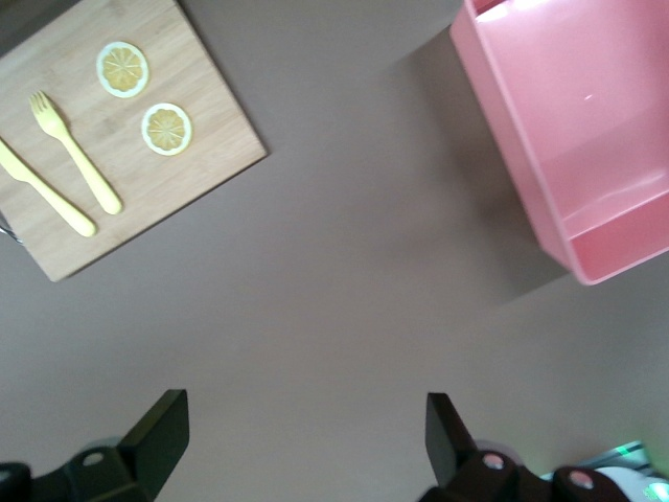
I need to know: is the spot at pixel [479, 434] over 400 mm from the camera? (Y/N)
Y
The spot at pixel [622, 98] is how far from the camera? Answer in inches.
Roughly 18.3 in
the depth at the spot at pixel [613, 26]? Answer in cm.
Roughly 44.6 cm
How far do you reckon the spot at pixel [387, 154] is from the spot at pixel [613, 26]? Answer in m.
Roughly 0.283 m
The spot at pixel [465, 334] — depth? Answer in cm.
Roughly 54.8 cm
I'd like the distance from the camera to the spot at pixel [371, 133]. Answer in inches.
Roughly 19.0 in
